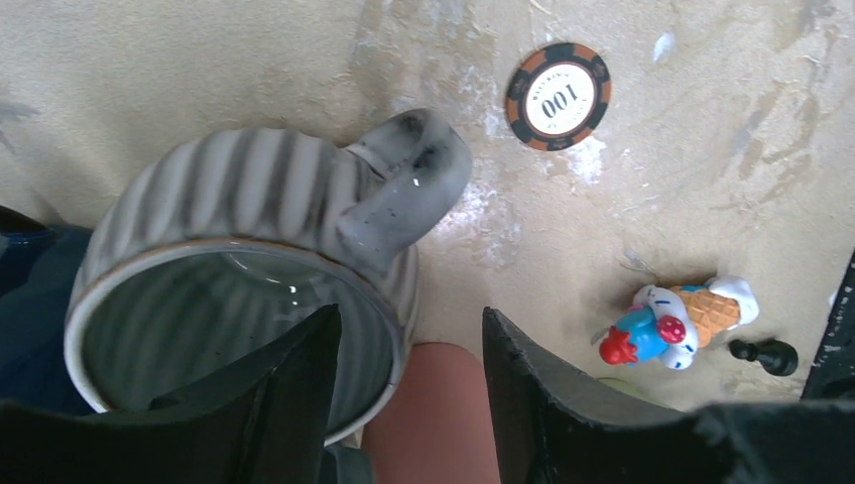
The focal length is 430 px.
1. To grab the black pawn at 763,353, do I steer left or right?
right
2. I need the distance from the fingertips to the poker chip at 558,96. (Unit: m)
0.097
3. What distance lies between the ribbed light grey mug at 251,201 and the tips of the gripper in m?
0.068
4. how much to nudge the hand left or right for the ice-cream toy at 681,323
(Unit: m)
right 0.116
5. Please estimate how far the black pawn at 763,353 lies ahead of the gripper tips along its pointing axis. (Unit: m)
0.039
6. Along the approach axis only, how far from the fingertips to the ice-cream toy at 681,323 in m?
0.019
